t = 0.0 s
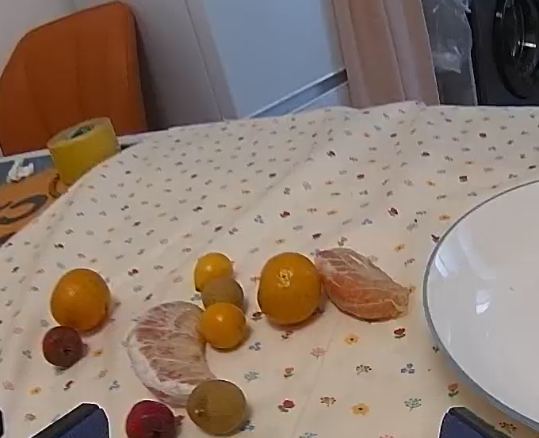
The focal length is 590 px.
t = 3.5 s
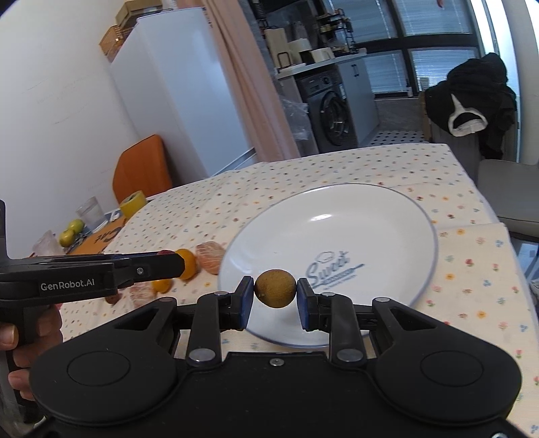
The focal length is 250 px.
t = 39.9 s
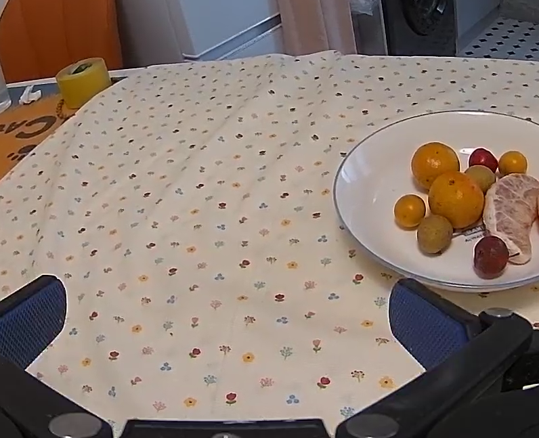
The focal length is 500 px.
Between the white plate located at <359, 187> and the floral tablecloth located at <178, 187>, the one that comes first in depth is the white plate.
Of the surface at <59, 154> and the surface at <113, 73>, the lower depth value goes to the surface at <59, 154>.
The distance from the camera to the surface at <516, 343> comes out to 3 in.
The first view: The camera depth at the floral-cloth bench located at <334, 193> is 18 in.
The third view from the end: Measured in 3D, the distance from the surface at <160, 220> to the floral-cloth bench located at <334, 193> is 6 in.
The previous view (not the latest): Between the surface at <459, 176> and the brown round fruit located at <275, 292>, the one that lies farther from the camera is the surface at <459, 176>.
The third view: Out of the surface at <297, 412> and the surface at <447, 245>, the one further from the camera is the surface at <447, 245>.
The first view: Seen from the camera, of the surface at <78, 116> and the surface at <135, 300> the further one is the surface at <78, 116>.
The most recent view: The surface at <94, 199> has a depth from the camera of 19 in.
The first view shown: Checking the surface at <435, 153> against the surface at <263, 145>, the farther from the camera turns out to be the surface at <263, 145>.
